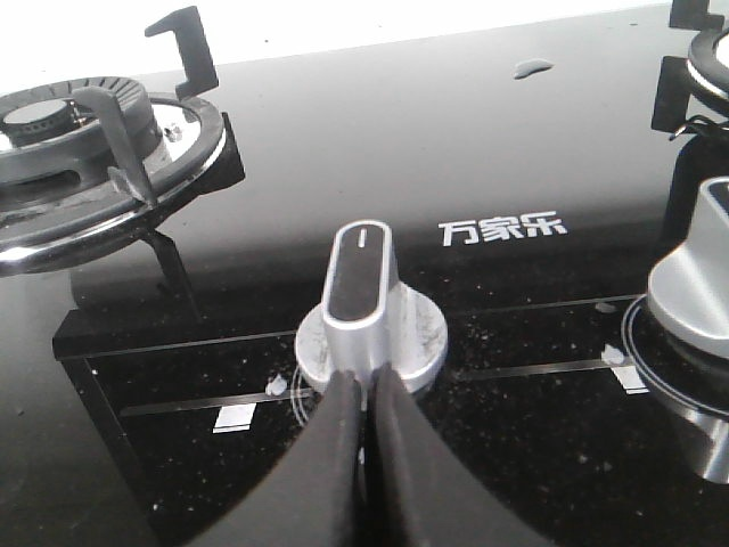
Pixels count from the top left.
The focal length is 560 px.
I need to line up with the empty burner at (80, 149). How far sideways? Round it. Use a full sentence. Seen from the wrist camera, the empty burner at (80, 149) is offset from the fingertips by 14 centimetres left.
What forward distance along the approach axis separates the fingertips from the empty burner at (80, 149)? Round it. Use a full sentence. The axial distance from the jaws to the empty burner at (80, 149) is 19 centimetres.
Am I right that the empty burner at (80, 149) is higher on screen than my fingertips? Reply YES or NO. YES.
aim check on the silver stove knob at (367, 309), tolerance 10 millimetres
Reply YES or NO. NO
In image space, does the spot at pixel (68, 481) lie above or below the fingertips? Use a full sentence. In the shot, the spot at pixel (68, 481) is below the fingertips.
